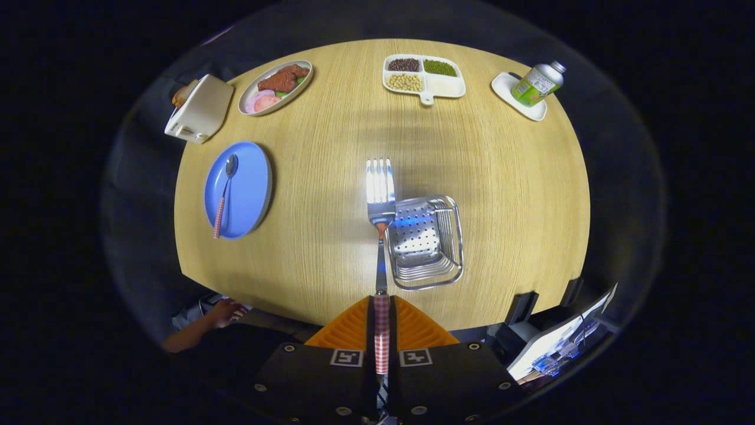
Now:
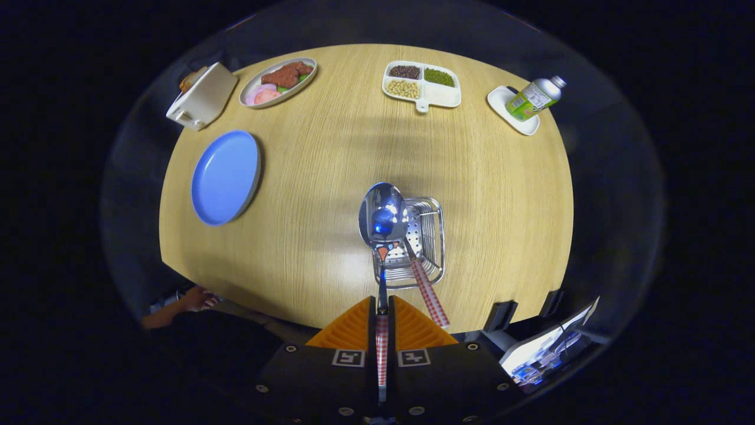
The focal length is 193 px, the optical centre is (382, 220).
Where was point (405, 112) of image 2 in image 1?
[410, 106]
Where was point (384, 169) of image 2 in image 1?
[395, 166]
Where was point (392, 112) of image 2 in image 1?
[397, 107]
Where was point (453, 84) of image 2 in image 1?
[454, 73]
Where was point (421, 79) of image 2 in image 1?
[421, 71]
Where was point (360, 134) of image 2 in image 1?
[367, 133]
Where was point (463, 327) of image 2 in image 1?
[484, 321]
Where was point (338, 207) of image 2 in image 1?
[352, 208]
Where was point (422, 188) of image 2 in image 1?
[436, 181]
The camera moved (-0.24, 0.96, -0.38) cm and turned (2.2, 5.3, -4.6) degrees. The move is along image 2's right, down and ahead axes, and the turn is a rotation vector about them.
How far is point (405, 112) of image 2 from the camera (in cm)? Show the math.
In image 1: (410, 106)
Lens distortion: too large to triangulate
Depth by eye ≈ 28.7 cm
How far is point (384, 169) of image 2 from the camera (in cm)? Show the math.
In image 1: (395, 166)
Lens distortion: too large to triangulate
Depth by eye ≈ 28.8 cm
